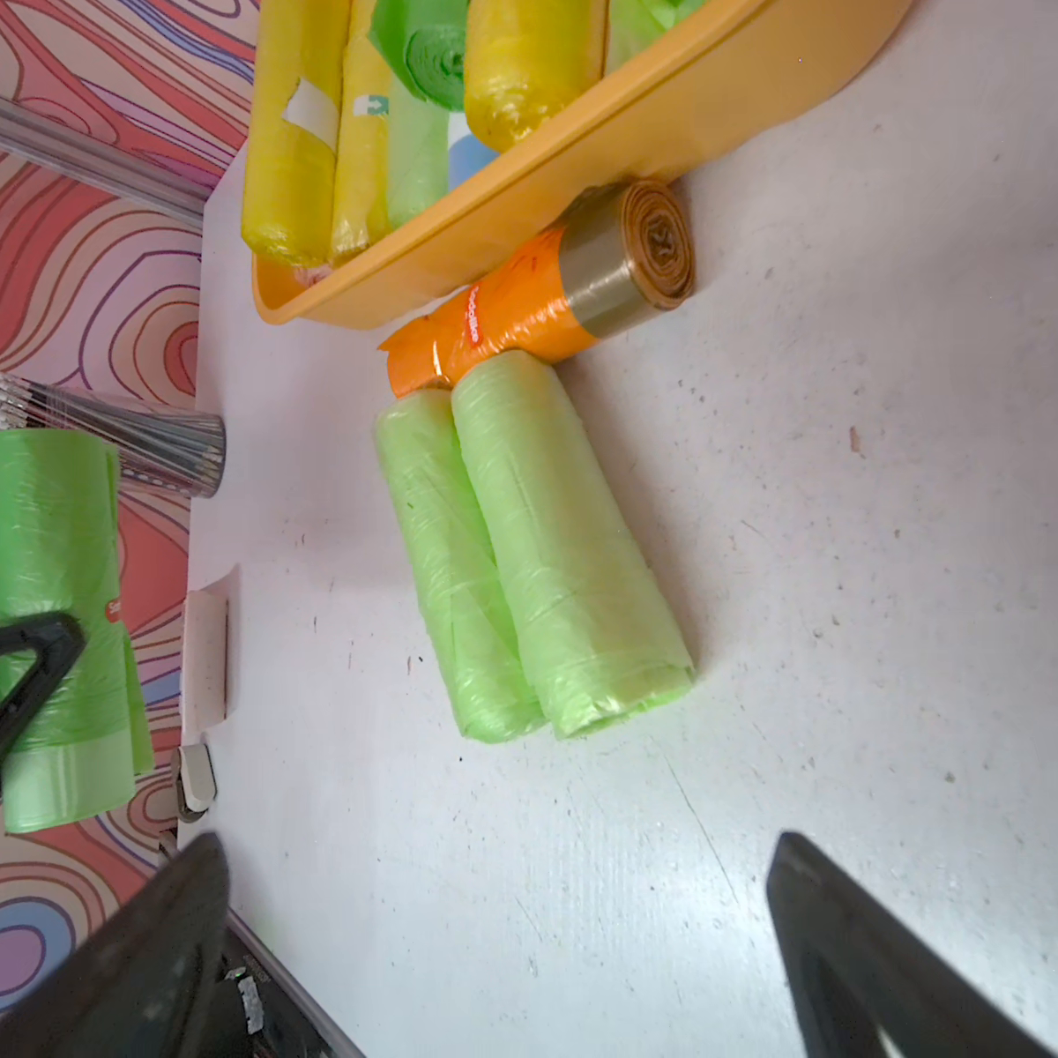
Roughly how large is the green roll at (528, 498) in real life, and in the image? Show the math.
Real span ≈ 13.7 cm
Opposite edges: (469, 373), (631, 713)
Apparent span = sqrt((631 - 469)^2 + (713 - 373)^2) = 377 px
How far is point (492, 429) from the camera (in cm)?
23.4
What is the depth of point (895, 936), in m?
0.071
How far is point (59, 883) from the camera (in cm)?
62.7
